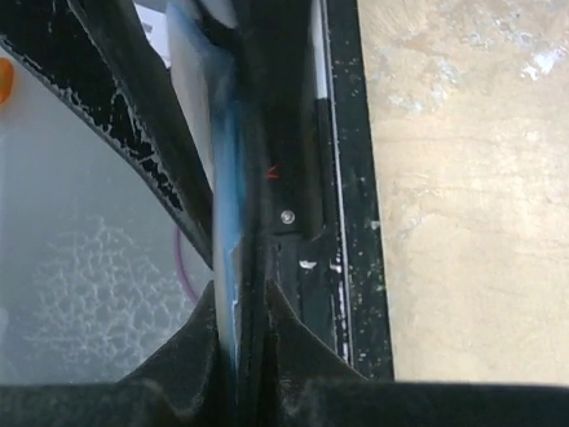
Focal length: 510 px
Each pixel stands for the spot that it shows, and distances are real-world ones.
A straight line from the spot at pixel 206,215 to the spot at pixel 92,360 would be 20.3 inches long.
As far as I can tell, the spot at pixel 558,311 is 15.6 inches from the camera.
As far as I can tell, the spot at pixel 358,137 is 19.5 inches from the camera.
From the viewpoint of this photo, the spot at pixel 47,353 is 23.4 inches away.
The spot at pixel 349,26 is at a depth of 20.6 inches.
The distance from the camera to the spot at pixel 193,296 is 20.6 inches.
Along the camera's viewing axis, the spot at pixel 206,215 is 4.7 inches out.
